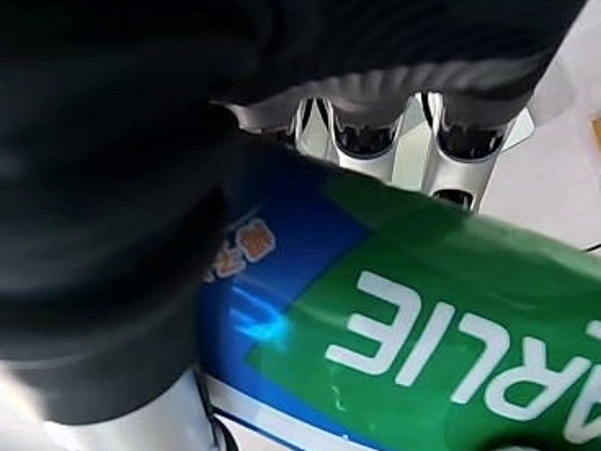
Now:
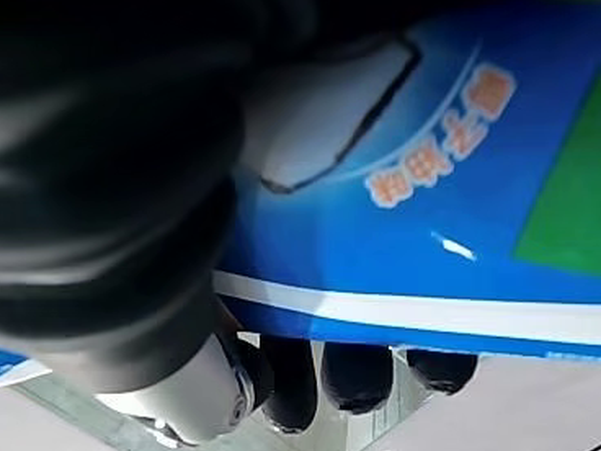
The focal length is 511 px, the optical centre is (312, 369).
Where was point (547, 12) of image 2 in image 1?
on the gripper
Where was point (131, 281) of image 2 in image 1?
on the gripper
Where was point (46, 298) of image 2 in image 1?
on the gripper
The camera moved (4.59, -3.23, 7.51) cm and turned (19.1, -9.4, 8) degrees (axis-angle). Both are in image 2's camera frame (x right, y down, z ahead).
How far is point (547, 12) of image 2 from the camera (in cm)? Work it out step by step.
In image 1: it moves with the camera, so can't triangulate
Estimated depth ≈ 6.2 cm
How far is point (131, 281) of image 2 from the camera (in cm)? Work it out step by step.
In image 1: it moves with the camera, so can't triangulate
Estimated depth ≈ 7.3 cm
